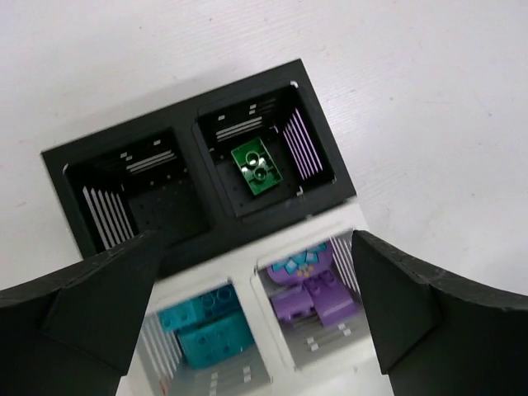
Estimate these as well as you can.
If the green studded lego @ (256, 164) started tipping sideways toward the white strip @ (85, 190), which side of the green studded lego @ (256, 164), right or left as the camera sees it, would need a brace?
left
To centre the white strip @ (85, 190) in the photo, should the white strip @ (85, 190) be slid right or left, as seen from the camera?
right
